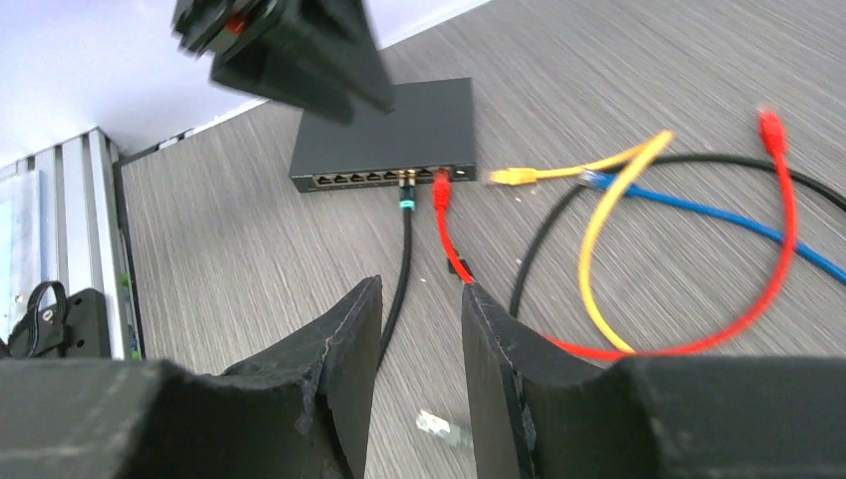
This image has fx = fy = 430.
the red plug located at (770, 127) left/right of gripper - Right.
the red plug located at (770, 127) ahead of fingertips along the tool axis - 0.195 meters.
